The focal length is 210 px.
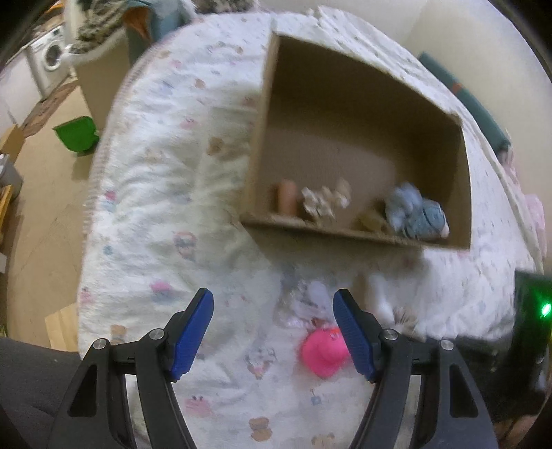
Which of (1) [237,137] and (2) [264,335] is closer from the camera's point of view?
(2) [264,335]

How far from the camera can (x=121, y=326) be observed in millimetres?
148

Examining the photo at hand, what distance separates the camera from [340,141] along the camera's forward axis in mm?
254

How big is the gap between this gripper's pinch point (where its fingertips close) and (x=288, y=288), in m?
0.071

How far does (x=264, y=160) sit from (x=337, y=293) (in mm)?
177

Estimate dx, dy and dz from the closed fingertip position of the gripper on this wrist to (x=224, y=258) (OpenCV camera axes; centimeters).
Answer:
(-4.5, -1.3, 6.1)

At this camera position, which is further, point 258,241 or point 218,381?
point 258,241

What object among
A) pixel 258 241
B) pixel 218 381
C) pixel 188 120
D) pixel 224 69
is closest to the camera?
pixel 218 381

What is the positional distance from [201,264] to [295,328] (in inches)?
4.23

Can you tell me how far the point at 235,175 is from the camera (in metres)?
0.237

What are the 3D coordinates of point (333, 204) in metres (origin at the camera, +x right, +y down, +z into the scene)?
(0.062, -0.032, 0.215)

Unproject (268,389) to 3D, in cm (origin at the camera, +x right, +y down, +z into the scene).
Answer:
(-0.4, 14.2, 15.8)

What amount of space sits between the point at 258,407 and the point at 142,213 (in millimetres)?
219

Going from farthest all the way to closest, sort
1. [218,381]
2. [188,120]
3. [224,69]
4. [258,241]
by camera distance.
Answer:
[224,69]
[188,120]
[258,241]
[218,381]

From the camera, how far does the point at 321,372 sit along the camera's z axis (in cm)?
16.4

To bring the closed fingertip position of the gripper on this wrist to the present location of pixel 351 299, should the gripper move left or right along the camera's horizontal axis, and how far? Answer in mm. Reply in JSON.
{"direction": "right", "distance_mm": 40}

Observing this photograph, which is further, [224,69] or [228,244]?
[224,69]

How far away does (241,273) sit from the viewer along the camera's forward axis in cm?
19.2

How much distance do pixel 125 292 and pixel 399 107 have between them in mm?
376

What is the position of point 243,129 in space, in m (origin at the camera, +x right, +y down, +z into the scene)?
(-0.040, -0.143, 0.263)

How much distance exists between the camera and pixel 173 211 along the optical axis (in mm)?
200

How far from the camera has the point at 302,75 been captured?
0.624 feet

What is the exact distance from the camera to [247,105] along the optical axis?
0.937 ft

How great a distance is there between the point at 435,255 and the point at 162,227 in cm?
38.0

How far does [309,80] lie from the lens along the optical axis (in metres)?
0.199

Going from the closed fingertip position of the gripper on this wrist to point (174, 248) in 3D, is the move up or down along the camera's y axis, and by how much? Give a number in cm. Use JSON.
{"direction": "up", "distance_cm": 2.2}

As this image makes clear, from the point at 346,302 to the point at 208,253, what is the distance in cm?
13.2
